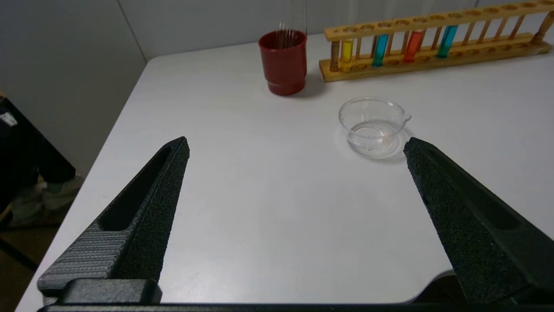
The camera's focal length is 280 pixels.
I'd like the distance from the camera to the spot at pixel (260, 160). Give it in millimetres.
396 millimetres or so.
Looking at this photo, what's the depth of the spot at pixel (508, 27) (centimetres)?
It's 57.0 centimetres away.
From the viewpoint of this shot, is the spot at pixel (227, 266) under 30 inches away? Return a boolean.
True
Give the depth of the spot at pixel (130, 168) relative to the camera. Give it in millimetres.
Looks like 418 millimetres.
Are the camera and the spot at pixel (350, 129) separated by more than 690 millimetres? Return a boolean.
False
